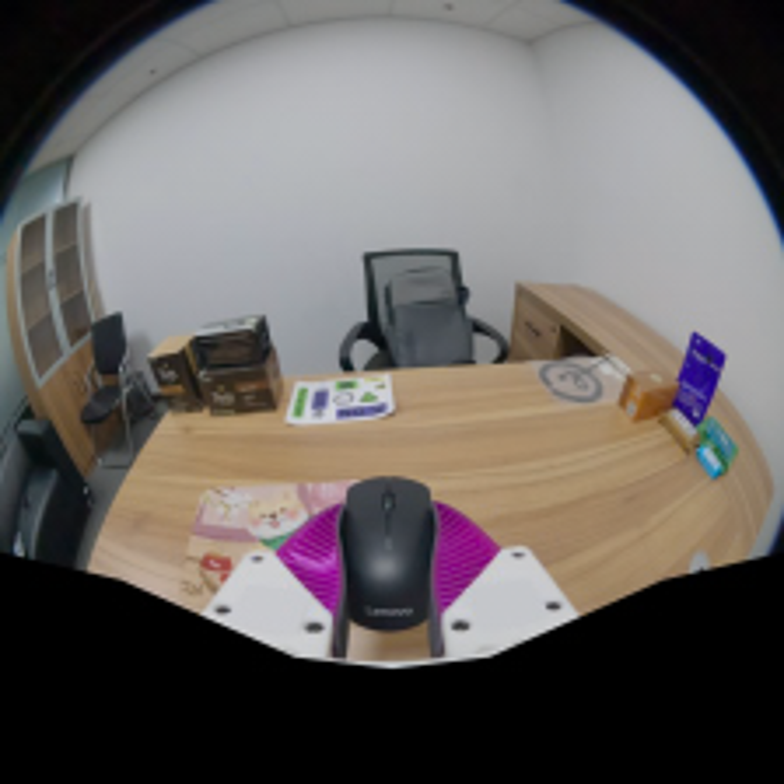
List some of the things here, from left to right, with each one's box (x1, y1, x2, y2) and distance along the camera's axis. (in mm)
1. brown cardboard box: [147, 336, 203, 413]; 488 mm
2. pink cartoon mouse pad: [178, 480, 354, 612]; 345 mm
3. brown cardboard box: [200, 350, 284, 416]; 523 mm
4. sticker sheet: [287, 374, 396, 424]; 578 mm
5. black chair: [340, 248, 508, 371]; 1238 mm
6. wooden cabinet: [508, 284, 602, 360]; 1156 mm

